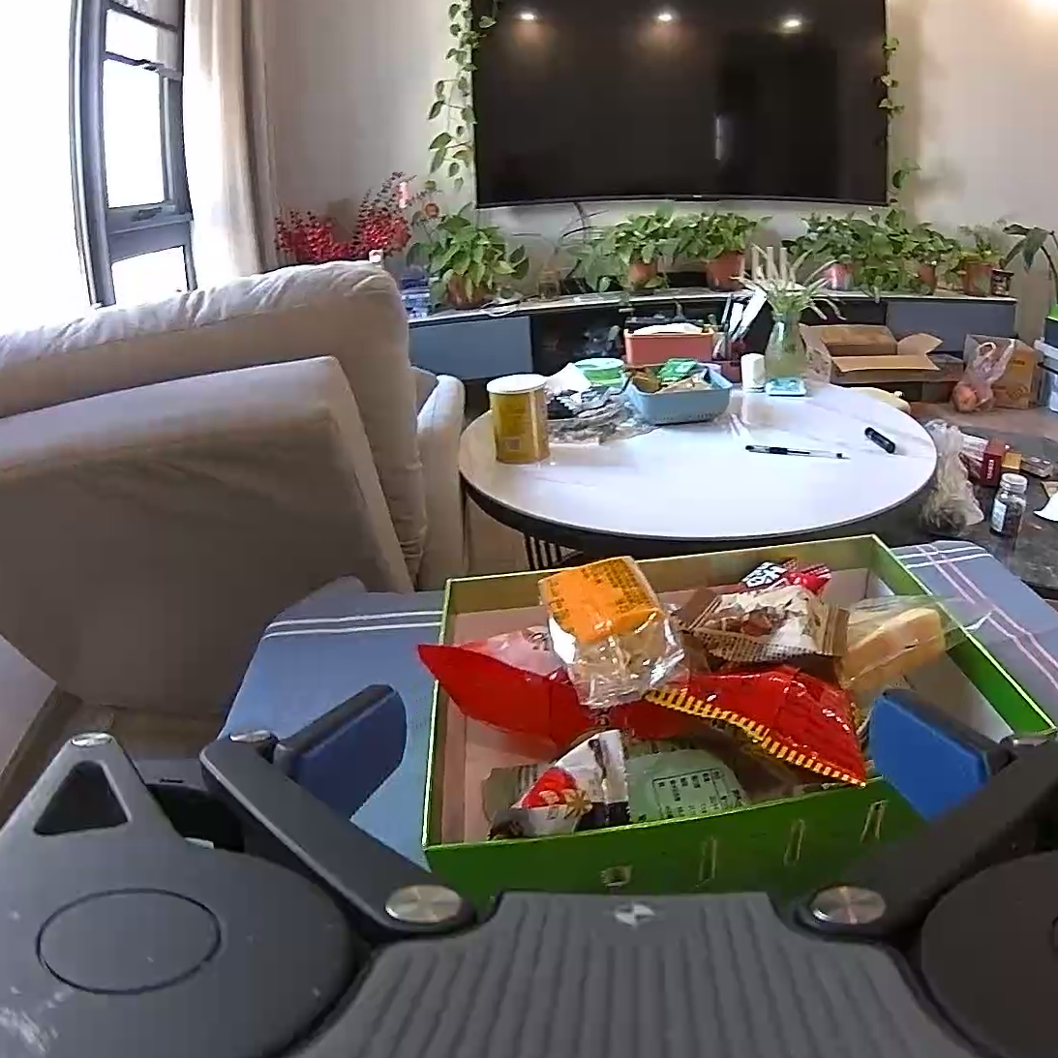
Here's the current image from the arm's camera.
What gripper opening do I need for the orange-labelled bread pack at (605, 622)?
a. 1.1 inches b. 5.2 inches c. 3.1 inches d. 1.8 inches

d

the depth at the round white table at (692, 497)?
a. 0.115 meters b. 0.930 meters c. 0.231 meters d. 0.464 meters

b

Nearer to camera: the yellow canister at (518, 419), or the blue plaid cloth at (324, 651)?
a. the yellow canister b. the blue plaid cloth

b

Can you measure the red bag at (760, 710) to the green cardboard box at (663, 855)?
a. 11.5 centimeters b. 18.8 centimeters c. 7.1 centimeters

c

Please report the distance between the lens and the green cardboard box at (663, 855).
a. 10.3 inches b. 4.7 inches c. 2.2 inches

a

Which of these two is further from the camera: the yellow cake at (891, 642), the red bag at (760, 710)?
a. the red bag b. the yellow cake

b

